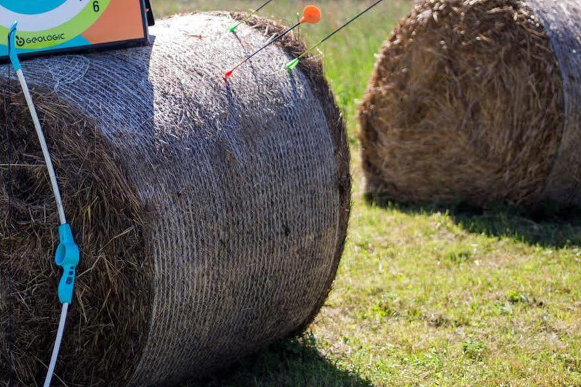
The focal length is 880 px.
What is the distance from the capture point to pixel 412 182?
8031mm

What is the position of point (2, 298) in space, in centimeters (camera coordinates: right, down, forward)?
(-118, 44, 351)

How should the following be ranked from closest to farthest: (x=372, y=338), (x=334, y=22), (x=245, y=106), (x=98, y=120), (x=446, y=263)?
(x=98, y=120), (x=245, y=106), (x=372, y=338), (x=446, y=263), (x=334, y=22)

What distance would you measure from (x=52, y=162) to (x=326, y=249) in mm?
1571

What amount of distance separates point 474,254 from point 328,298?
1653mm

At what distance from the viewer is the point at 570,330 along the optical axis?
16.9ft

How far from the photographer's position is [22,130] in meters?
3.48

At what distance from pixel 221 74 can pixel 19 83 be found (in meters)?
1.01

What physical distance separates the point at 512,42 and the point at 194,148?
14.5 ft

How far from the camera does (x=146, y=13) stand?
14.5ft

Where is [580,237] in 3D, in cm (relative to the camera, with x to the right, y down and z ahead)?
(212, 31, 704)

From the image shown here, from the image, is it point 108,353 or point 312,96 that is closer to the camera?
point 108,353

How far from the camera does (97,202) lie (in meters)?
3.43

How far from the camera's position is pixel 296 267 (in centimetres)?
427

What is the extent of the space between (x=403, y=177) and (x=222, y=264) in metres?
4.45

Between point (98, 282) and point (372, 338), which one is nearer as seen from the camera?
point (98, 282)

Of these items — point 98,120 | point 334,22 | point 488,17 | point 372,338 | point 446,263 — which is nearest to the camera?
point 98,120

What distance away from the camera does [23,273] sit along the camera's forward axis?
3.50 m

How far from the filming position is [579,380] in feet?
14.8

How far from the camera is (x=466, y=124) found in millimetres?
7708

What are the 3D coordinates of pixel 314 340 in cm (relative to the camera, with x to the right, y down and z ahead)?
(11, 80, 492)

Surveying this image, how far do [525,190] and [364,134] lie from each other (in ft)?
4.99
